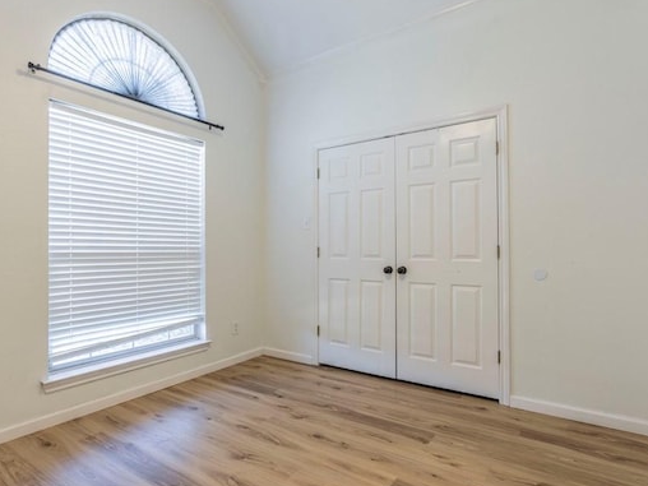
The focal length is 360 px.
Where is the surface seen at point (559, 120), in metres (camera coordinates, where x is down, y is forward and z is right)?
(-0.83, 2.50, 1.60)

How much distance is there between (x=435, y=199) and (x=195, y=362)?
255 cm

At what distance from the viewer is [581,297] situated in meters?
2.40

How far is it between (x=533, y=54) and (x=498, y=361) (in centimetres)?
221

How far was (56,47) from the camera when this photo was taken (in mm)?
2493

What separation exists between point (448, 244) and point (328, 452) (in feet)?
5.78

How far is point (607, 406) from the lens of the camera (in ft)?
7.56

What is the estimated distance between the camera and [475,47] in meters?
2.82

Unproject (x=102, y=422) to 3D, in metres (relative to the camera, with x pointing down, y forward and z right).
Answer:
(1.20, 2.37, -1.48)

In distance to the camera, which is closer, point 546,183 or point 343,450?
point 343,450

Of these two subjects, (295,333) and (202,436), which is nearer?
(202,436)

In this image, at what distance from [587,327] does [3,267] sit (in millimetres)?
3693

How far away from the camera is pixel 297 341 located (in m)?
3.73

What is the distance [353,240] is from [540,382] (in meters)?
1.81

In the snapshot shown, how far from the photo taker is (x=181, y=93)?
10.9 feet

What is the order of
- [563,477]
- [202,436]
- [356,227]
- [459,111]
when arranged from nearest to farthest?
[563,477] < [202,436] < [459,111] < [356,227]

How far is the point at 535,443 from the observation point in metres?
2.10

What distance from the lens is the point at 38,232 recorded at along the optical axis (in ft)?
7.61

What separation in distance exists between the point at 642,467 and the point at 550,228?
142 centimetres

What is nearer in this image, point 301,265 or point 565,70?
point 565,70

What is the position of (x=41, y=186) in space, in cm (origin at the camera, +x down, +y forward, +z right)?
(-36, 234, -183)

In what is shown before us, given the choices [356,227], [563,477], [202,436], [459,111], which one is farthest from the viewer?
[356,227]

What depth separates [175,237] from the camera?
320 cm
